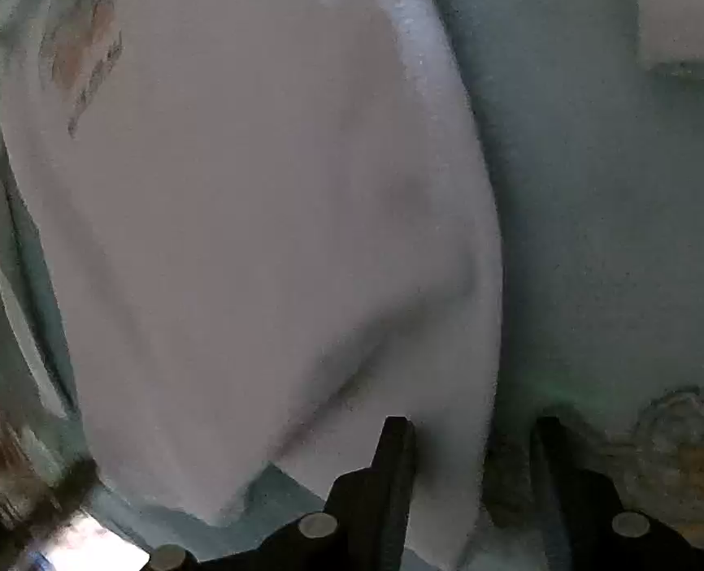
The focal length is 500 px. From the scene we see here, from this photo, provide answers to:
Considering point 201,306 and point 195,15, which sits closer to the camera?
point 195,15

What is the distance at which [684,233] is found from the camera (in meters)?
0.083

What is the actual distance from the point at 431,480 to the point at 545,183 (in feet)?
0.301

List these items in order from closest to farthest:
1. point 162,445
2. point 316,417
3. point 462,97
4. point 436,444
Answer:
1. point 462,97
2. point 436,444
3. point 316,417
4. point 162,445

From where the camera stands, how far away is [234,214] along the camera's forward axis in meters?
0.163

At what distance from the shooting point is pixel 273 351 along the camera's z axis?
0.555ft

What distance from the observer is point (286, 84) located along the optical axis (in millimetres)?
135

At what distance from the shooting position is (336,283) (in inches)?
5.63

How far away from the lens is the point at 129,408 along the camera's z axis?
0.265 meters

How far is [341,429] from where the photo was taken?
0.160 meters

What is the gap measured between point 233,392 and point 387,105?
0.416 feet

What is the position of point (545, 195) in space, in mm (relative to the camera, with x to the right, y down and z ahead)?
(41, -20, 100)

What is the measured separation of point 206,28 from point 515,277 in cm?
13.1

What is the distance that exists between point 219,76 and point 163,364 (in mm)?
133

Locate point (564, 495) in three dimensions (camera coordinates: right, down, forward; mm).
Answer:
(40, 41, 85)

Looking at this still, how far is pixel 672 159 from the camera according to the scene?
8.1cm

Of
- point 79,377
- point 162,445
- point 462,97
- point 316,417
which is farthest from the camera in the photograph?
point 79,377

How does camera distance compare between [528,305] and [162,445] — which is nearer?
[528,305]

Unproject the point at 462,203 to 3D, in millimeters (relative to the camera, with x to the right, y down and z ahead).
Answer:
(25, -19, 111)

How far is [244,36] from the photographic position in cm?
14.1

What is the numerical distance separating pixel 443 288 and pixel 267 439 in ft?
0.342

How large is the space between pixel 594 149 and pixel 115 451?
332 millimetres
